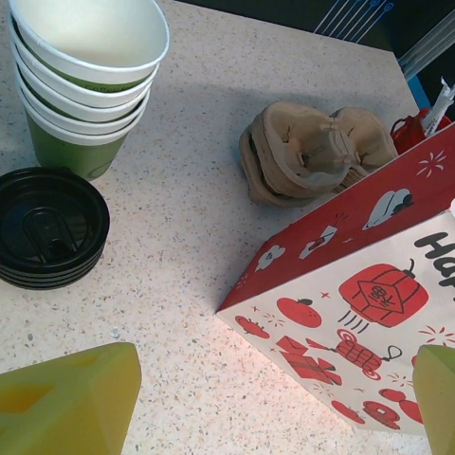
[request] Cropping away the half of the image with the cup, which half would be kept, right or left?
[reply] right
[request] If the two vertical halves of the frame changed places, would the part of the gift bag at <379, 275> be found to the left of the centre line?
[reply] yes
[request] Which half of the photo, right or left, would you crop off to keep the cup?
[reply] right
